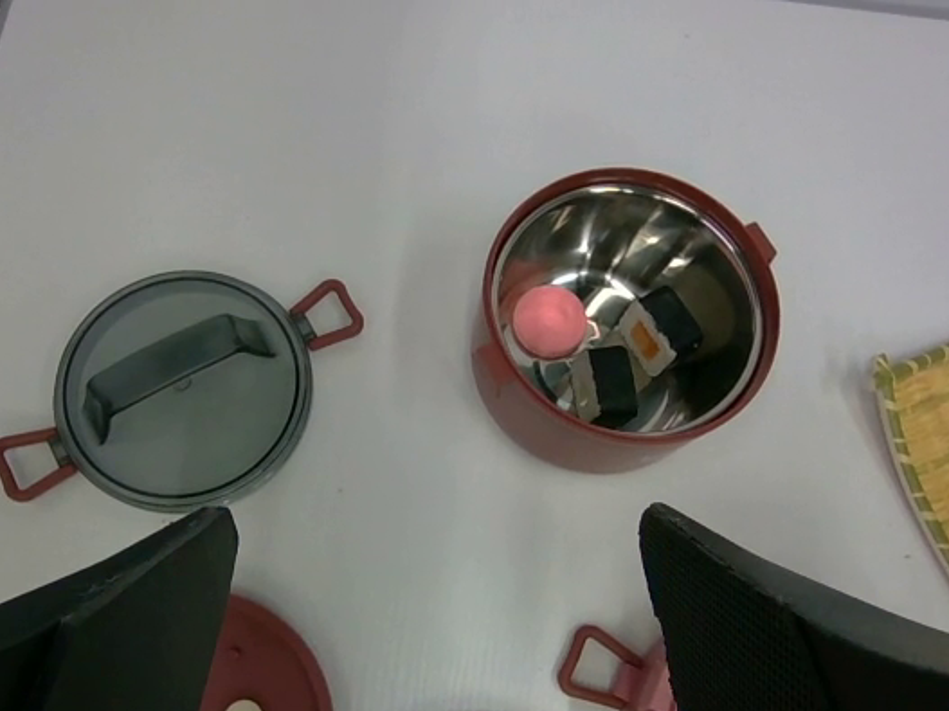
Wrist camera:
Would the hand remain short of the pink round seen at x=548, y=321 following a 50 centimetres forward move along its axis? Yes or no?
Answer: no
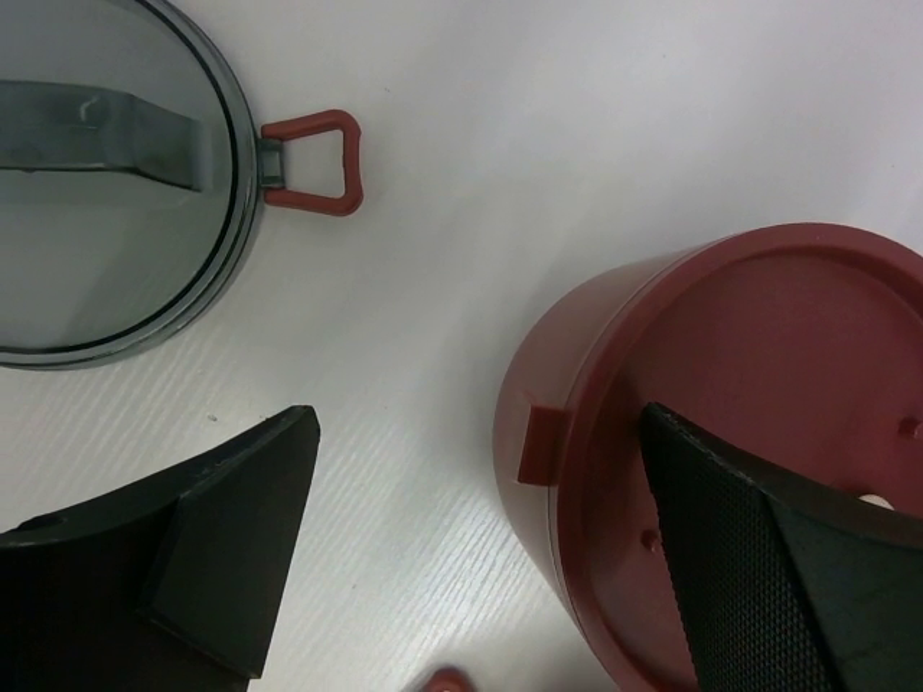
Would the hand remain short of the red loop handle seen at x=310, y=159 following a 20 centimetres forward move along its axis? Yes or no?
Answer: no
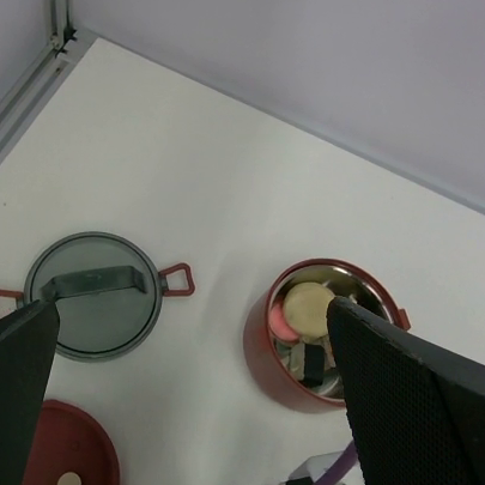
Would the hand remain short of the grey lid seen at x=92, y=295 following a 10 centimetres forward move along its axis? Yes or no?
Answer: yes
